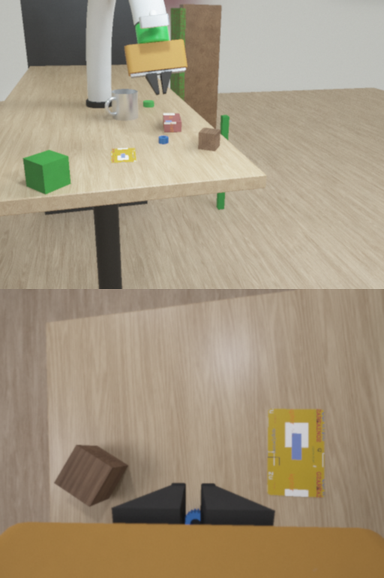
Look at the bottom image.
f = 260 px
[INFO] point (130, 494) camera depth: 27.4cm.
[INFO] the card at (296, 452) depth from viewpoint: 25.7cm.
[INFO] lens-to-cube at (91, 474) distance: 23.7cm.
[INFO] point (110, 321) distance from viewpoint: 29.0cm.
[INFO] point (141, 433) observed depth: 27.7cm.
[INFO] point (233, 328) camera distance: 27.3cm.
